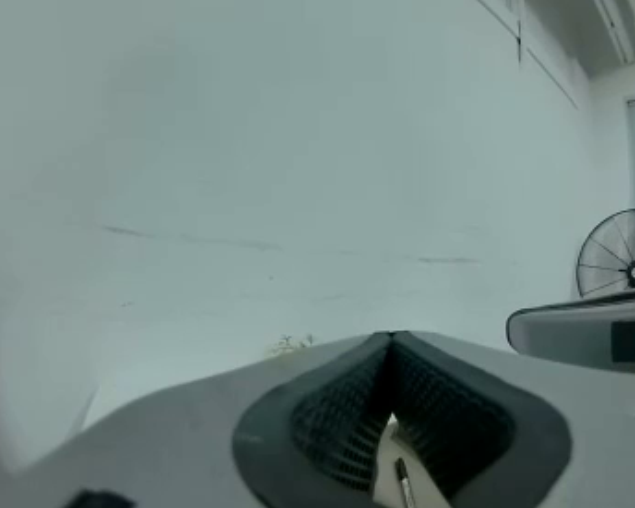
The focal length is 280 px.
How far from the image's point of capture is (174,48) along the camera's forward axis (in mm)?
461

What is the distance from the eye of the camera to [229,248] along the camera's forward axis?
577 millimetres

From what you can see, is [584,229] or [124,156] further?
[584,229]

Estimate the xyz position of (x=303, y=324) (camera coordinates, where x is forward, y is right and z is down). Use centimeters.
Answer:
(66.4, -3.4, 16.3)

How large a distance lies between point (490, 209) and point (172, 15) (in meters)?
1.118

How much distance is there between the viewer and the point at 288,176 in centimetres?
60.0

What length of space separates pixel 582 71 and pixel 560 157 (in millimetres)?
1244

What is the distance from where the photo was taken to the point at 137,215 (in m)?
0.502

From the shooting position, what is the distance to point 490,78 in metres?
0.828

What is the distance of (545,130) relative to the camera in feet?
3.437

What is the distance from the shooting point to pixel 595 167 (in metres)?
1.465

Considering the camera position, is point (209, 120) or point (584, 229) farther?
point (584, 229)

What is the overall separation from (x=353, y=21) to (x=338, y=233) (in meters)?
0.578

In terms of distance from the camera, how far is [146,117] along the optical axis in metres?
0.474

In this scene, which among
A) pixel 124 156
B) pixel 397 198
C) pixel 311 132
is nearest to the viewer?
pixel 124 156

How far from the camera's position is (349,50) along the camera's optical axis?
23.61 inches

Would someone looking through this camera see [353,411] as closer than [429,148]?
Yes

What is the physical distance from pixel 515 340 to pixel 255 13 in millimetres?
743

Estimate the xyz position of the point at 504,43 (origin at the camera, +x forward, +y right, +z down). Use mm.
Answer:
(849, 829, -955)

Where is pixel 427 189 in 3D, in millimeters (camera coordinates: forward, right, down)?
(758, 320, -186)

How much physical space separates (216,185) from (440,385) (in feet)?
1.820

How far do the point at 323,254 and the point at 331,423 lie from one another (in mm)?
586

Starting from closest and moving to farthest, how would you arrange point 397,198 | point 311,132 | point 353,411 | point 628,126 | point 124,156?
point 353,411, point 124,156, point 311,132, point 397,198, point 628,126
